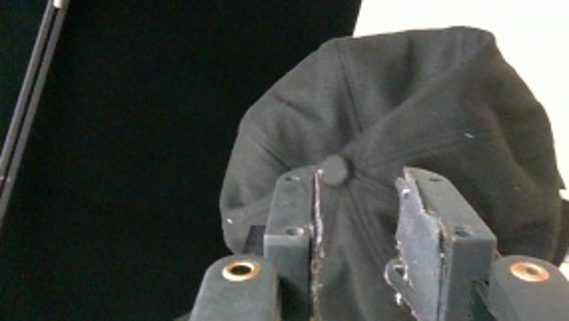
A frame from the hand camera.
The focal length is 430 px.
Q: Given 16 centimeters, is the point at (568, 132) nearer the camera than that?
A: no
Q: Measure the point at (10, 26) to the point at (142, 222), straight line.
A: 56.7 centimeters
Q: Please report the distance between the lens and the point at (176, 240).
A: 129.7 centimeters
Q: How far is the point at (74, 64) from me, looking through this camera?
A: 112.6 centimeters
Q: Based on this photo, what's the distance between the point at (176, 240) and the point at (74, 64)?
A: 54.2 centimeters
